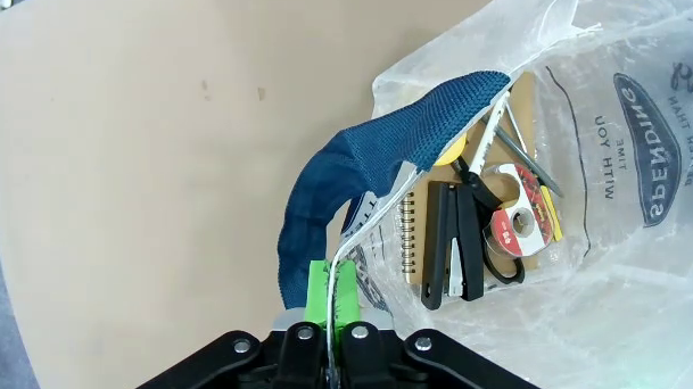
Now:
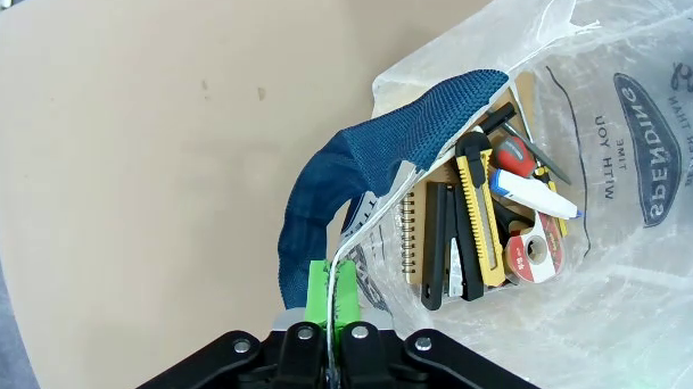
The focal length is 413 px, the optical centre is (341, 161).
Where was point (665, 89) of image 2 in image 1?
[665, 89]
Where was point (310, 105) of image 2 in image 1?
[310, 106]
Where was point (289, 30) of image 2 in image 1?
[289, 30]
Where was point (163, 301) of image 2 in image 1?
[163, 302]
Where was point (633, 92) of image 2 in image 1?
[633, 92]
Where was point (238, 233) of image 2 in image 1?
[238, 234]
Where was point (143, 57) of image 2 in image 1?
[143, 57]
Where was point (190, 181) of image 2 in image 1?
[190, 182]
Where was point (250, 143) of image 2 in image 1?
[250, 144]
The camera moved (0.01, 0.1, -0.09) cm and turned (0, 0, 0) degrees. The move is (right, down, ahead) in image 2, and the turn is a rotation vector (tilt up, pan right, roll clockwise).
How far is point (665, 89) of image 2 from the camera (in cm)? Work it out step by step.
Same point in image 1: (665, 89)
Lens distortion: too large to triangulate
Depth by eye ≈ 24.6 cm
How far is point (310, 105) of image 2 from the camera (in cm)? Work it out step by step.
Same point in image 1: (310, 106)
Lens distortion: small
Without the rotation = (310, 106) rotated by (0, 0, 0) degrees = (310, 106)
Disparity in y = 106 - 105 = 1 px, too small to triangulate
Depth by eye ≈ 39.7 cm
